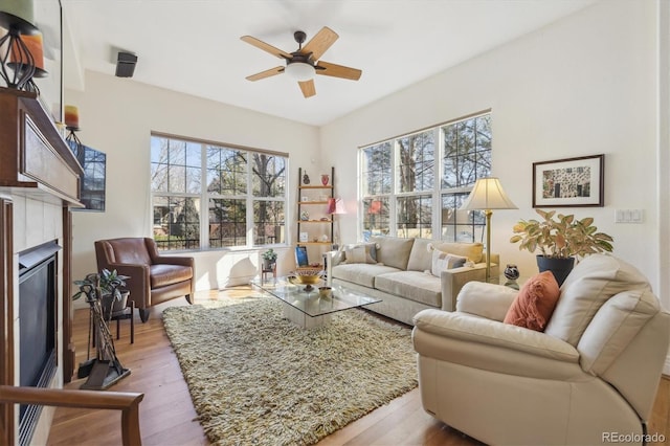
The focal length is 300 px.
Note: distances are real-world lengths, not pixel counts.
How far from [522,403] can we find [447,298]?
1.32 meters

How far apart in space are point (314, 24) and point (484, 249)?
2.81 metres

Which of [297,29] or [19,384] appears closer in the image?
[19,384]

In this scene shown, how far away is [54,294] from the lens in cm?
180

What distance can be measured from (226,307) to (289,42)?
2949 mm

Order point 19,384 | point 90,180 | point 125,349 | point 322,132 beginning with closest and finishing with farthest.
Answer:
point 19,384 < point 125,349 < point 90,180 < point 322,132

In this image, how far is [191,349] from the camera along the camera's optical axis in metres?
2.39

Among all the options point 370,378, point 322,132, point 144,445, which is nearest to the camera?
point 144,445

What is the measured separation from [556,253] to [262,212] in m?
4.11

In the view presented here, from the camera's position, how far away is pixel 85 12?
8.49 feet

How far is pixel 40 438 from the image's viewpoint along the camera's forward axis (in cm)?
131

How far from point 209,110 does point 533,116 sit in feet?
13.7

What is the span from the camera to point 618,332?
1.10 metres

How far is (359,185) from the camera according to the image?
16.4 ft

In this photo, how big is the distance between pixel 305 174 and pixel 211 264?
2.26 meters

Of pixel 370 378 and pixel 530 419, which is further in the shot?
pixel 370 378

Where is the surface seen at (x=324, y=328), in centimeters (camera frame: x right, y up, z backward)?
(-10, -98, -279)

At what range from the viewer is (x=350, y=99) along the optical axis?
4.50 meters

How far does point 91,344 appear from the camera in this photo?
98.8 inches

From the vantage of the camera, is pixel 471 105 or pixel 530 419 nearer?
pixel 530 419

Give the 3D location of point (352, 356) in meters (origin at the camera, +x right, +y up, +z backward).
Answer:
(0.13, -1.01, -2.27)

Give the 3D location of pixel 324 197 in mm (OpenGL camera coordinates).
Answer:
(-204, 475, -5559)

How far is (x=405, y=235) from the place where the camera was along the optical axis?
14.1 ft
